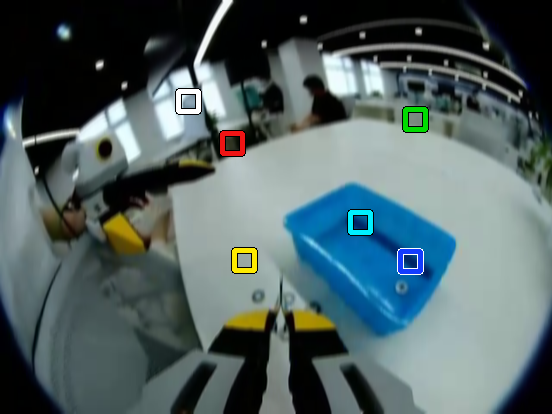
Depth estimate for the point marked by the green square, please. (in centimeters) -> It's roughly 163 cm from the lens.
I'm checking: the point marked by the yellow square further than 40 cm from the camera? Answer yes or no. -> No.
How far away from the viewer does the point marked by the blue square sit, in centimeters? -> 17 cm.
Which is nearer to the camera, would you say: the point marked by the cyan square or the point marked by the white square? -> The point marked by the cyan square is nearer the lens.
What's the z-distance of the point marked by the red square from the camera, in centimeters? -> About 231 cm.
